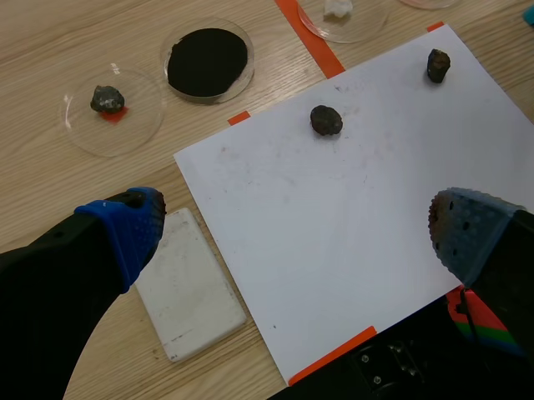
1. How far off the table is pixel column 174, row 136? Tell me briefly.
It's 0.0 cm up.
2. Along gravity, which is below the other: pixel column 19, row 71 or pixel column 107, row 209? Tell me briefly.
Pixel column 19, row 71 is lower.
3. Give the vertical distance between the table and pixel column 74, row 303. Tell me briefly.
Its height is 18.9 cm.
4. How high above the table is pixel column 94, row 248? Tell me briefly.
Its height is 18.6 cm.
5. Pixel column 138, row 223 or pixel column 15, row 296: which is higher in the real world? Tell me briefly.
Pixel column 15, row 296 is higher.
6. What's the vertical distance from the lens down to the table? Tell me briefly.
The camera is at 26.5 cm.
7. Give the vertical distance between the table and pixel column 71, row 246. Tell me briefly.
Its height is 19.3 cm.
